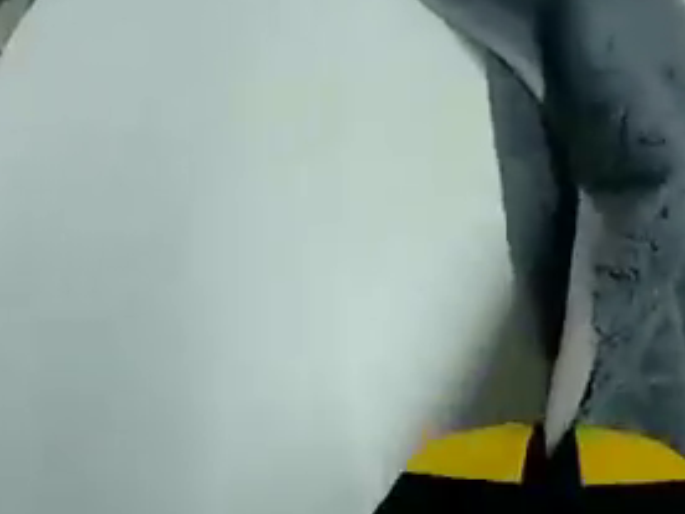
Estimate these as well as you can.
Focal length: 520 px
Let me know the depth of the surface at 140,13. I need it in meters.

Its depth is about 0.224 m.

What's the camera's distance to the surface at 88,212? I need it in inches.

About 7.1 in.

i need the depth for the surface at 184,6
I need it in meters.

Roughly 0.230 m.

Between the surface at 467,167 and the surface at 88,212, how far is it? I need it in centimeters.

Somewhere around 15.4 cm.

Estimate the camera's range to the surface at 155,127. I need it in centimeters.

Approximately 19.8 cm.

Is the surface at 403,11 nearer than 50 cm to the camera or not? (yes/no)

Yes.

